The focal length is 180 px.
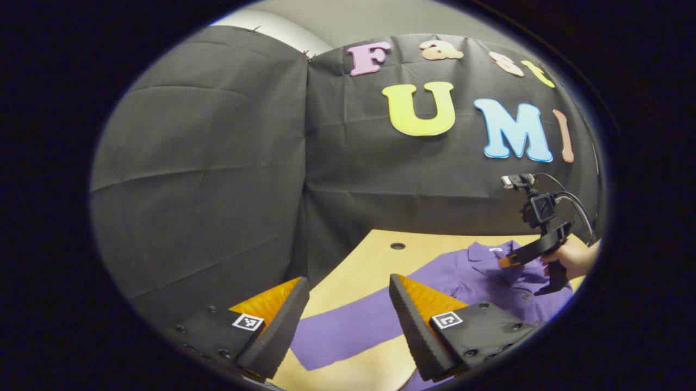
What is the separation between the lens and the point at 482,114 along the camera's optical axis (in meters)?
0.52

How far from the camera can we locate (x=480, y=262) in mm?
419

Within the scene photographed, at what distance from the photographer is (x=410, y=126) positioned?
730 mm

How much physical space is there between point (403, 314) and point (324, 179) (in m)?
0.94

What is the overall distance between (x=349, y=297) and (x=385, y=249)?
297 millimetres

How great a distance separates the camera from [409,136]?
0.73m

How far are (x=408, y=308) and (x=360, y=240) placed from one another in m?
0.89

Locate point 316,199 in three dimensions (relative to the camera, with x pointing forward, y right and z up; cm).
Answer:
(103.1, -18.7, 0.2)

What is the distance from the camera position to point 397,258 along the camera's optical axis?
0.55 meters

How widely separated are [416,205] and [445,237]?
8.64 inches

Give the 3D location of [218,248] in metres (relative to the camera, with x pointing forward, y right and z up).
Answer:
(0.556, -0.543, -0.235)

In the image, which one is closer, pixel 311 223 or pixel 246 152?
pixel 246 152

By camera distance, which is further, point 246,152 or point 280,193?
point 280,193

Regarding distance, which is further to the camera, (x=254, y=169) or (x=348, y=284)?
(x=254, y=169)

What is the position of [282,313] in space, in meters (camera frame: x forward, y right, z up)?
(0.081, -0.041, -0.081)

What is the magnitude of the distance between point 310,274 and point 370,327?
1047 millimetres

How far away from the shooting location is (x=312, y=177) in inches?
40.24

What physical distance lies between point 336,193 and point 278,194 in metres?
0.32

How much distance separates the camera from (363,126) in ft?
2.74

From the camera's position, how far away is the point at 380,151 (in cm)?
80.8

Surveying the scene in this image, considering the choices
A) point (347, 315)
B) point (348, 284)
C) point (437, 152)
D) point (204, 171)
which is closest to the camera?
point (347, 315)

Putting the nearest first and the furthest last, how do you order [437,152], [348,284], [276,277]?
[348,284] < [437,152] < [276,277]

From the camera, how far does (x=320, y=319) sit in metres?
0.28
